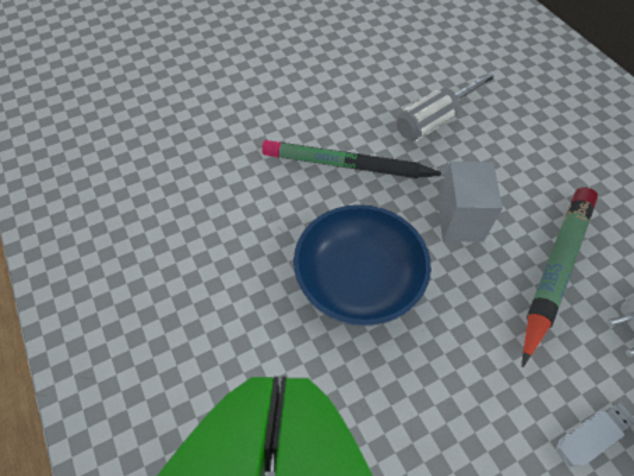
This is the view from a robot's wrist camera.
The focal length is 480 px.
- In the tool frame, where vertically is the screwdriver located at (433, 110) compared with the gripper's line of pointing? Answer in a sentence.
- To bring the jaws onto the screwdriver located at (433, 110) vertically in the wrist view, the gripper should travel 27 millimetres up.
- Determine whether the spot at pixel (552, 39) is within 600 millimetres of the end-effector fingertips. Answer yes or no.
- yes
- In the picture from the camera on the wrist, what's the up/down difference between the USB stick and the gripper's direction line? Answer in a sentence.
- In the wrist camera image, the vertical offset of the USB stick from the gripper's pointing line is 109 millimetres down.
